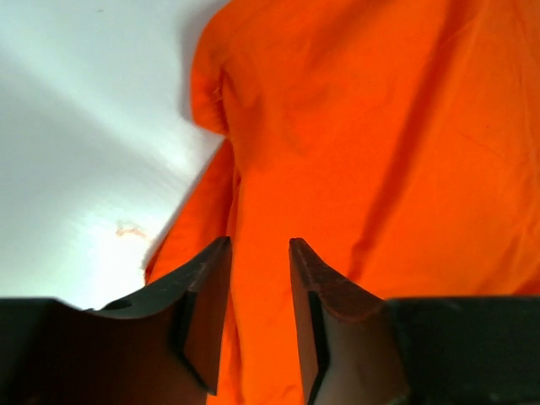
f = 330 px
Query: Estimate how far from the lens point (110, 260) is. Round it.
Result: Somewhere near 20 cm.
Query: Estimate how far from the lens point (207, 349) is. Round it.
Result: Somewhere near 9 cm.
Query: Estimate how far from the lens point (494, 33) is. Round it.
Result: Somewhere near 24 cm.
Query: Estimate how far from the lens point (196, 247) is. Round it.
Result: Somewhere near 22 cm.
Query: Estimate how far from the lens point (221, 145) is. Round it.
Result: Somewhere near 20 cm.
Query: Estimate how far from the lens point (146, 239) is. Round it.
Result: Somewhere near 20 cm.
